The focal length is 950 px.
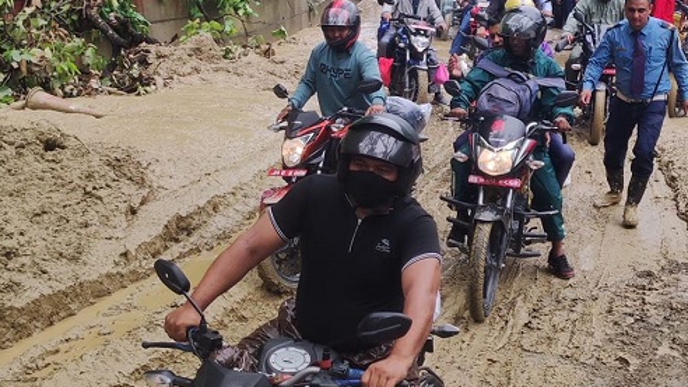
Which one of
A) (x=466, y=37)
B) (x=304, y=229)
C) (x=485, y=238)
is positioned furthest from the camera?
(x=466, y=37)

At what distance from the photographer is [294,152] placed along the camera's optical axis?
6120mm

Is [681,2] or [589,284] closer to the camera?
[589,284]

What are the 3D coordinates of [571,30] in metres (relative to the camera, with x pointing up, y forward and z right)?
(1.74, 9.95, 2.42)

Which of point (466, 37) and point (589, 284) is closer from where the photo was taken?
point (589, 284)

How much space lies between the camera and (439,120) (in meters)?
11.5

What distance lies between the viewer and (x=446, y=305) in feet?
20.4

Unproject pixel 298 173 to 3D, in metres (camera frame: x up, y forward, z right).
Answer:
(0.13, 6.09, -0.28)

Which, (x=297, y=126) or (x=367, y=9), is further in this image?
(x=367, y=9)

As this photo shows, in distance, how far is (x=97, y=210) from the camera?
6.72 m

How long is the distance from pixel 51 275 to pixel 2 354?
67 centimetres

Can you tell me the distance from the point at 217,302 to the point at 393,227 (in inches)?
117

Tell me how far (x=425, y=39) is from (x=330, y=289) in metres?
8.41

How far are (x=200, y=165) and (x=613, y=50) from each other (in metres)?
3.54

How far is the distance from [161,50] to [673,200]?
6289 mm

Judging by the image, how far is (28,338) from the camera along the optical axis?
220 inches

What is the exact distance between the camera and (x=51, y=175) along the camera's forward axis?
266 inches

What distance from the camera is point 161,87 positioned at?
35.0ft

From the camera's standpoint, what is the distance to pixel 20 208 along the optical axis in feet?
20.7

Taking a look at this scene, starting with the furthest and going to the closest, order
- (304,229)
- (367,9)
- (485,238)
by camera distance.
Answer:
(367,9) → (485,238) → (304,229)

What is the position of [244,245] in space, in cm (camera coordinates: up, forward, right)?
(-18, 337, -34)

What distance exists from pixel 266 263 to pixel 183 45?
21.2 ft

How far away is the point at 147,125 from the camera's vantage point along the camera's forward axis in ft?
28.8
